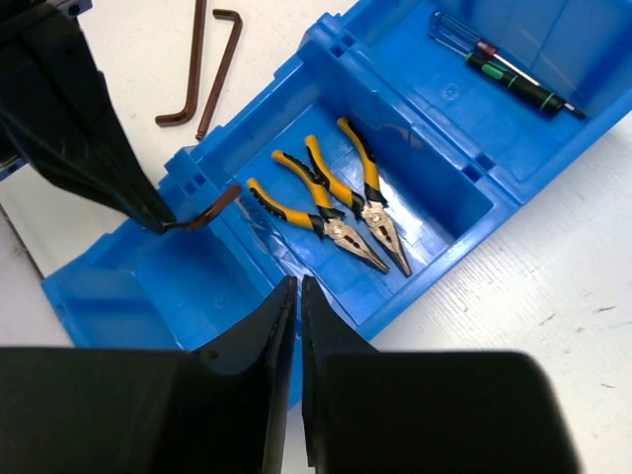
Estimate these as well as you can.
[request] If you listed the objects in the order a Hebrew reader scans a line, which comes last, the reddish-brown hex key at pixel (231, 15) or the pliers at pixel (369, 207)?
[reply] the reddish-brown hex key
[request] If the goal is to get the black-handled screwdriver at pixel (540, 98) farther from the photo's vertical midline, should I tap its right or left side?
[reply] left
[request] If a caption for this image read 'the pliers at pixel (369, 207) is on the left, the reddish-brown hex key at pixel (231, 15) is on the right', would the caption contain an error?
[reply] yes
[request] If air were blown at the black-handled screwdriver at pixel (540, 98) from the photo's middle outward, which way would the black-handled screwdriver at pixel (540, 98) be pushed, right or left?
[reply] right
